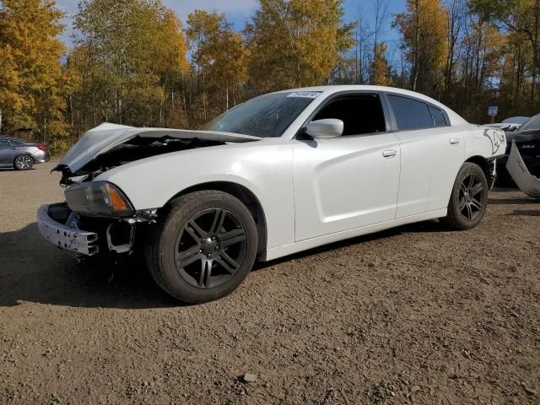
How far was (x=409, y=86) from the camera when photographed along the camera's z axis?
143 ft

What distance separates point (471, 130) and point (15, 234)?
5.25 meters

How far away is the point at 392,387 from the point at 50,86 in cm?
2657

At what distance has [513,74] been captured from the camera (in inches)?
1748

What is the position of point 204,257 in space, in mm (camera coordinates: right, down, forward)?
(-444, 375, 3043)

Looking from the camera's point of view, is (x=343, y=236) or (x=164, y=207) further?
(x=343, y=236)

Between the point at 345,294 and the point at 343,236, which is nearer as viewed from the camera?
the point at 345,294

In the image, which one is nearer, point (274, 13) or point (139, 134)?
point (139, 134)

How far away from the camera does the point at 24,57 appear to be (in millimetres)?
22391

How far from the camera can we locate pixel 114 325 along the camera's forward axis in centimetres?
281

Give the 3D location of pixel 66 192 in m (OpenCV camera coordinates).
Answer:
(-1.45, -0.07, 3.18)

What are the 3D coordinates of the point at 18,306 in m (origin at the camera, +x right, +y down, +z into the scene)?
(-1.75, 0.73, 3.13)

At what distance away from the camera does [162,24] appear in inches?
1225

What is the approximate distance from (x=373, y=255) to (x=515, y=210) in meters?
3.30

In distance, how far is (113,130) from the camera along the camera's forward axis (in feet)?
11.7

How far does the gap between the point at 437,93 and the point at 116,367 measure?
45.8m

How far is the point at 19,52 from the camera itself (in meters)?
21.8

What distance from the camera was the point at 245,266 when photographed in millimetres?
3186

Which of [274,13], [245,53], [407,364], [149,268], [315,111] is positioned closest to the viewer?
[407,364]

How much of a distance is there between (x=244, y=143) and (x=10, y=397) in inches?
82.2

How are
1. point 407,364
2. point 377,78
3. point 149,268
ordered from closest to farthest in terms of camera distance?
point 407,364
point 149,268
point 377,78

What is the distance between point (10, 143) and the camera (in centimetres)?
1705

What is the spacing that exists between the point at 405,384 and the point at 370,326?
1.97 ft
